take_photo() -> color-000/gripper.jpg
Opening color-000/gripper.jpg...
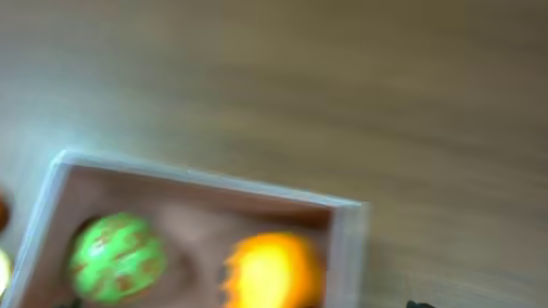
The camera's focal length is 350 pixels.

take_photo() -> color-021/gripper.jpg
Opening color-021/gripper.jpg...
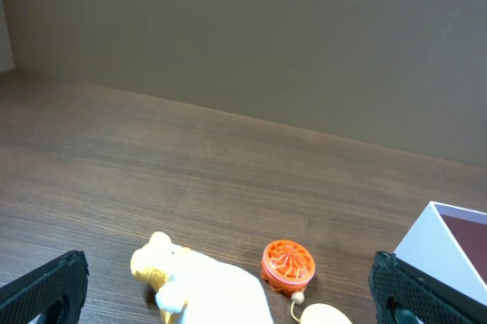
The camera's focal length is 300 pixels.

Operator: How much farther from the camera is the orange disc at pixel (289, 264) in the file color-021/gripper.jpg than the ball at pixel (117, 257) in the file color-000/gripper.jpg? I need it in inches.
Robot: 1.8 in
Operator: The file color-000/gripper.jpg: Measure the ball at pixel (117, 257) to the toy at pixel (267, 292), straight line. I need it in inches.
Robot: 4.1 in
